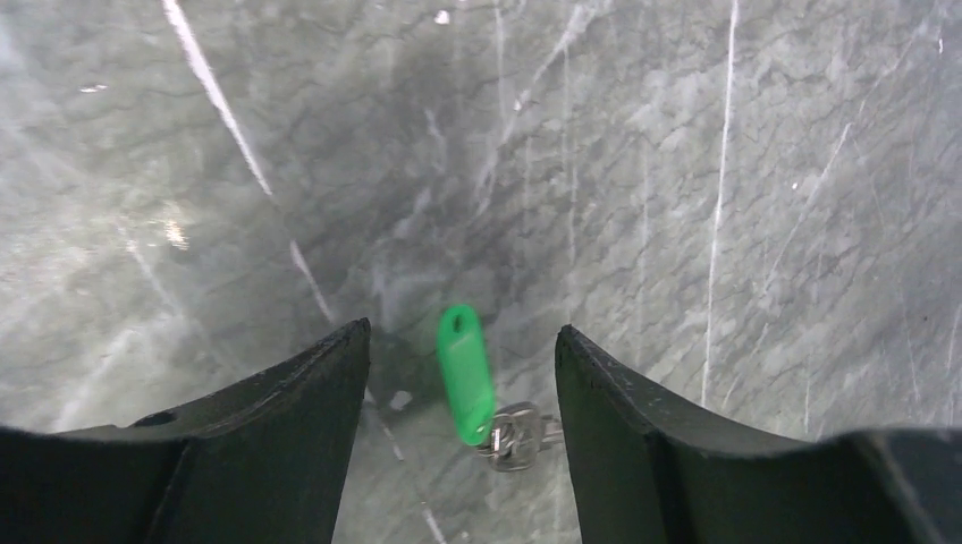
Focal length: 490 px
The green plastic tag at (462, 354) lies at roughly 0.16 m from the camera.
